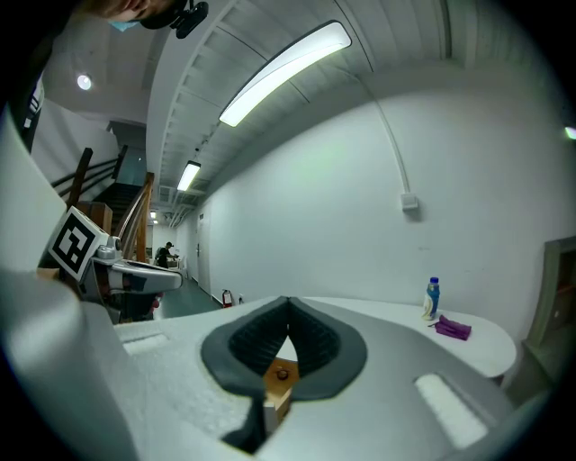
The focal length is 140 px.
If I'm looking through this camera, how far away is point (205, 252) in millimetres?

2793

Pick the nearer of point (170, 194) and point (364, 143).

point (364, 143)

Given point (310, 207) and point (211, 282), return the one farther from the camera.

point (211, 282)

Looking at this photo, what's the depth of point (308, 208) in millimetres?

1108

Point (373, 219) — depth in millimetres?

782

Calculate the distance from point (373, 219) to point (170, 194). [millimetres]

4430

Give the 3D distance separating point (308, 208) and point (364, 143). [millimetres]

665

